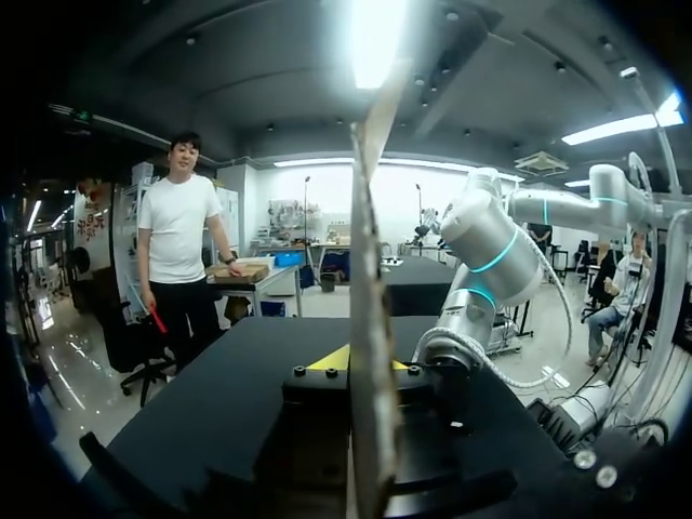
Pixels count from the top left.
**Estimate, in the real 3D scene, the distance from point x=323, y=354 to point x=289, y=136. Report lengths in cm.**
477 cm

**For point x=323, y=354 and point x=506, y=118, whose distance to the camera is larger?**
point x=506, y=118

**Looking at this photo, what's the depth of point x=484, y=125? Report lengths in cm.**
338 cm

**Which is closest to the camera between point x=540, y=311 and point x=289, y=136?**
point x=540, y=311

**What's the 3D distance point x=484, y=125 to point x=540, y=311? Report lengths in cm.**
360 cm

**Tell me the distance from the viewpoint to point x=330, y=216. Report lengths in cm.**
476 cm

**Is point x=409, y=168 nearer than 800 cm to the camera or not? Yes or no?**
yes

